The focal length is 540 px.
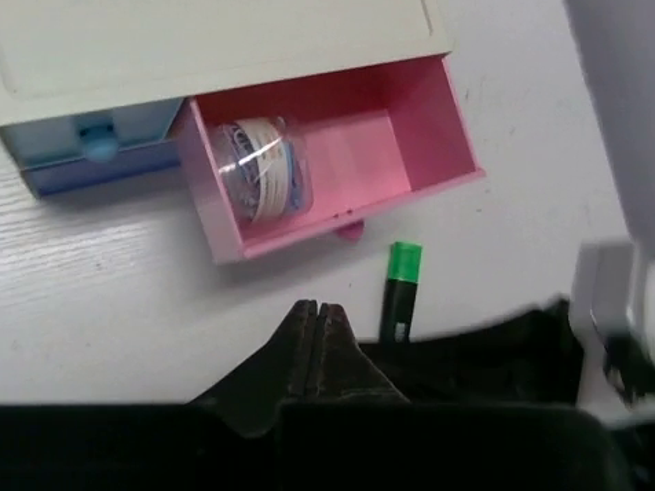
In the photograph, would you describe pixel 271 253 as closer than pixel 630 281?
No

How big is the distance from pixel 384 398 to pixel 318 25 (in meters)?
0.227

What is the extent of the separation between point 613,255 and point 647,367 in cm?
4.5

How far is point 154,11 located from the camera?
235 millimetres

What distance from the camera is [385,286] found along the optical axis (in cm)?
44.7

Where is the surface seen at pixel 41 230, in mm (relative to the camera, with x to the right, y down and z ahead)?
(-185, -10, 353)

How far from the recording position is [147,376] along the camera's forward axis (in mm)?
370

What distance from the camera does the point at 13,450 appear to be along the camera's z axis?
32 millimetres

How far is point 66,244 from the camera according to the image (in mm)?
358

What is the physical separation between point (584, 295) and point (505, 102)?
35.2cm

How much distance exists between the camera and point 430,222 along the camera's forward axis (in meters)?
0.470

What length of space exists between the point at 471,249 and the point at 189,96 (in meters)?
0.319

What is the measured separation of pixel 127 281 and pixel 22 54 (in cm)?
18.7

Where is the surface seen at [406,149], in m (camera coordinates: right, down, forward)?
(0.053, -0.064, 0.359)

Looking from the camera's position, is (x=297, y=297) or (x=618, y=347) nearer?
(x=618, y=347)

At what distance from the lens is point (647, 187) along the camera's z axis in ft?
1.924

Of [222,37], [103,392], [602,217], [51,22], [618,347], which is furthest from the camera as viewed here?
[602,217]

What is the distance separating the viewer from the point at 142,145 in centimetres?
30.1

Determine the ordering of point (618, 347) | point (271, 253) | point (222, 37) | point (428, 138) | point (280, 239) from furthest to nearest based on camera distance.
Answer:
point (271, 253), point (428, 138), point (280, 239), point (222, 37), point (618, 347)

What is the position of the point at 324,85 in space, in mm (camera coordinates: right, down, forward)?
(-2, -100, 340)

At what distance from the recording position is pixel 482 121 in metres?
0.503

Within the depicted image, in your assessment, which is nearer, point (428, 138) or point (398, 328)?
point (428, 138)

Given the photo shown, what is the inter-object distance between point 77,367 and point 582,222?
475mm
